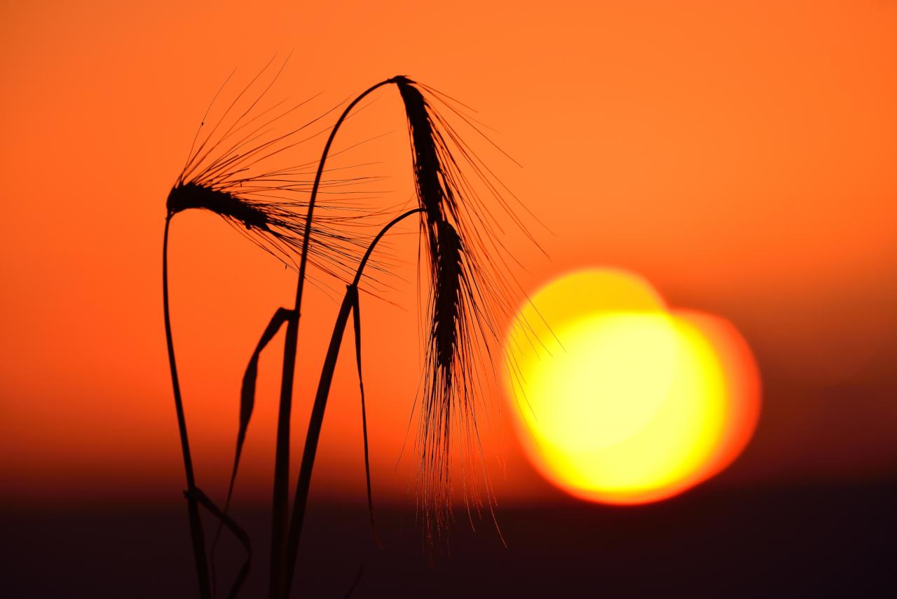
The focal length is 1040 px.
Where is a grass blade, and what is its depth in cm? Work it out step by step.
Position in the image: (364, 409)
Opposite edges: (352, 285), (377, 544)
Size in the image = √((377 − 352)² + (544 − 285)²) = 260 px
Real size ≈ 11.5 cm
Distance = focal length × real size / size in the image = 1040 × 11.5 / 260 = 46.0 cm
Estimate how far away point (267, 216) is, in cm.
48.0
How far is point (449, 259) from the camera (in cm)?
45.9
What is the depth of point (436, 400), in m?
0.479
